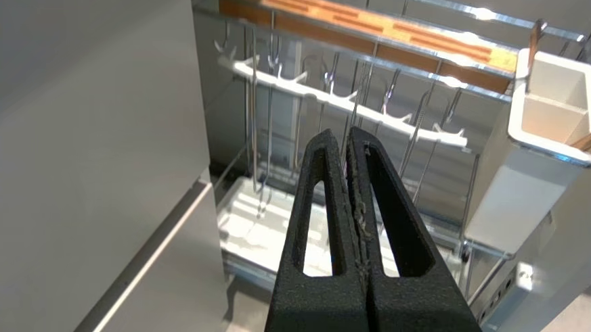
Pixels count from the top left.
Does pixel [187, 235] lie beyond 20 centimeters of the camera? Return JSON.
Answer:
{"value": true}
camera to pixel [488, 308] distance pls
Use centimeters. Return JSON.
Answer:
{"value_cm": 57.6}
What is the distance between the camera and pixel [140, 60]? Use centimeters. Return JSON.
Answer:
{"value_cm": 33.0}
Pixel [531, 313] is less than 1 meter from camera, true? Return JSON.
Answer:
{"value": true}
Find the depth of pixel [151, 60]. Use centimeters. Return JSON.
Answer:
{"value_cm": 34.5}
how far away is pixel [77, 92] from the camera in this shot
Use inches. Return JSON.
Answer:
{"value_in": 11.0}
